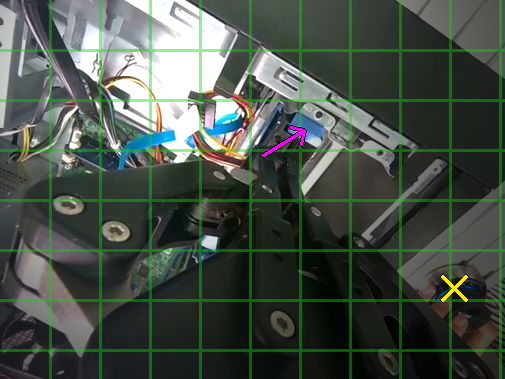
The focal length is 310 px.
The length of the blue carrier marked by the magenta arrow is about 1.7cm.
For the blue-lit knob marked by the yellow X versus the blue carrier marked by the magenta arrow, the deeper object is the blue-lit knob.
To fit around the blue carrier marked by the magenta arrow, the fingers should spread 1.1cm.
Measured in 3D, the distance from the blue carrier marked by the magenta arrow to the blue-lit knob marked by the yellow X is 34.7cm.
